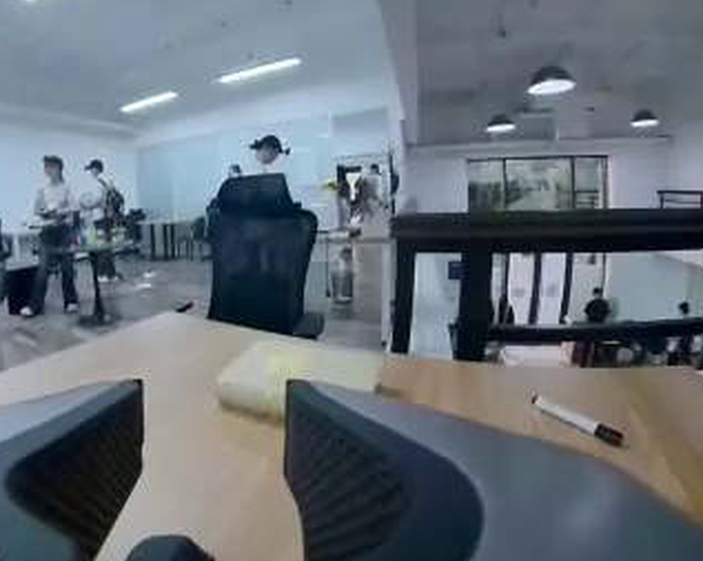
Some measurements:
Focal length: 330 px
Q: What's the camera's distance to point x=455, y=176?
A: Maybe 642.0 cm.
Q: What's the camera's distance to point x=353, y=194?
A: Maybe 504.8 cm.
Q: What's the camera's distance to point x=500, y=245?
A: Maybe 68.9 cm.
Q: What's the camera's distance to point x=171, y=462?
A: Maybe 35.1 cm.
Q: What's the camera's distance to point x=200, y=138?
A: Maybe 467.2 cm.
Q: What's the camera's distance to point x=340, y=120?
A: Maybe 486.9 cm.
